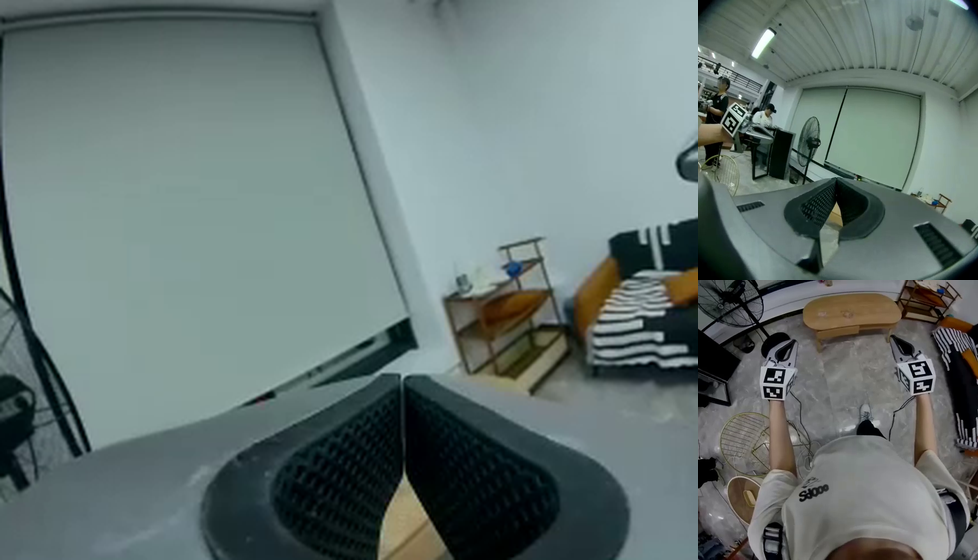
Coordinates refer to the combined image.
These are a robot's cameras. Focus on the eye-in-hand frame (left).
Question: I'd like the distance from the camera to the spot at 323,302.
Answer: 5.9 feet

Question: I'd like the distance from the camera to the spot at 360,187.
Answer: 6.3 feet

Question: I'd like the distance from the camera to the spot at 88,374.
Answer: 4.1 feet

